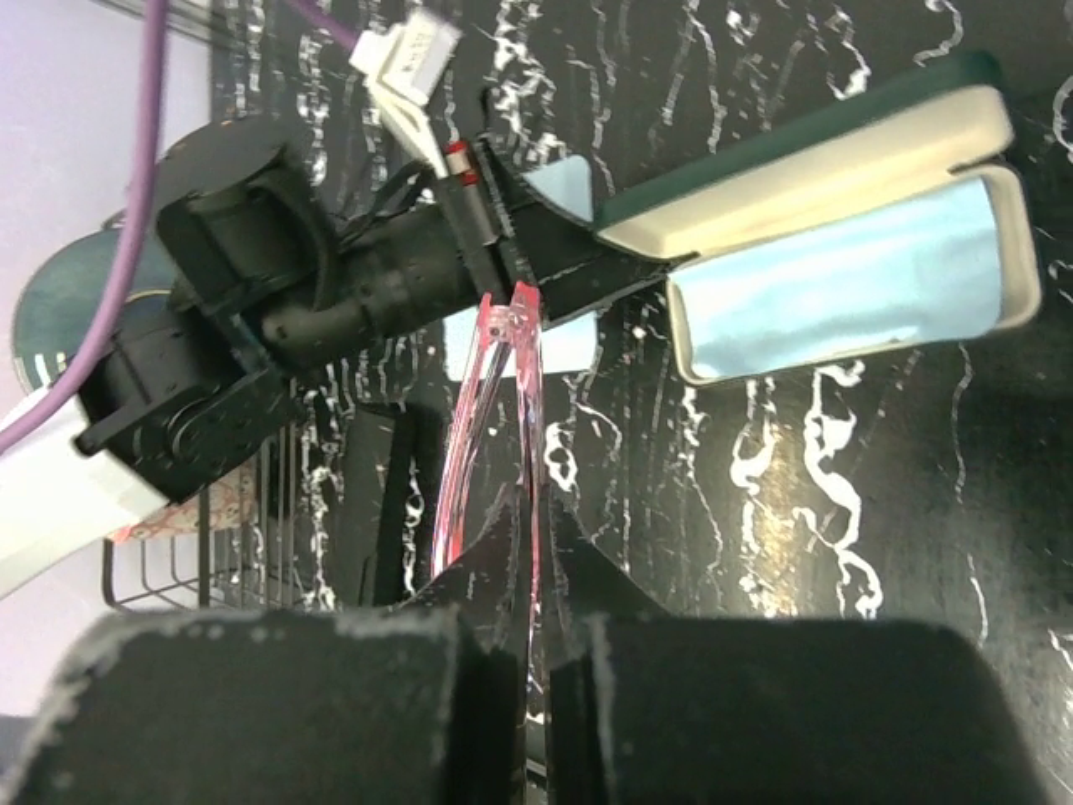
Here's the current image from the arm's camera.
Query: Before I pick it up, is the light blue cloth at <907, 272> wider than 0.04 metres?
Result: yes
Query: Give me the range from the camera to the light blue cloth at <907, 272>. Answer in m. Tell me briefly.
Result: Looking through the camera, the light blue cloth at <907, 272> is about 0.283 metres away.
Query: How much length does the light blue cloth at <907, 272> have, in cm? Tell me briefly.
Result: The estimate for the length of the light blue cloth at <907, 272> is 14.1 centimetres.
